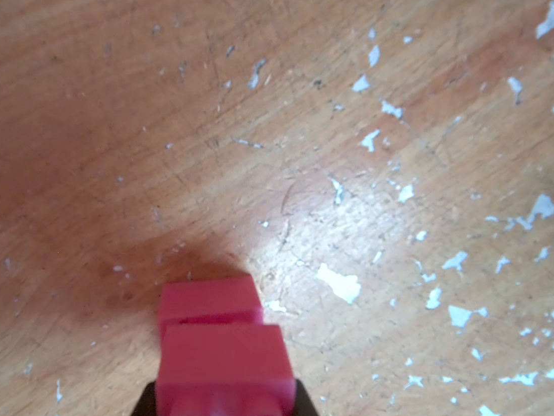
Which is nearer to us in this shot, the spot at pixel x=542, y=381 or the spot at pixel x=65, y=234?
the spot at pixel x=65, y=234
Not the pixel distance, the real one: how far is the spot at pixel x=92, y=226 from the spot at pixel x=198, y=6?
around 6.8 cm
In this picture, how far from the camera is the spot at pixel x=502, y=85?
around 12.1 cm
Could you estimate how far the spot at pixel x=540, y=406 is from the camera?
around 17.3 cm
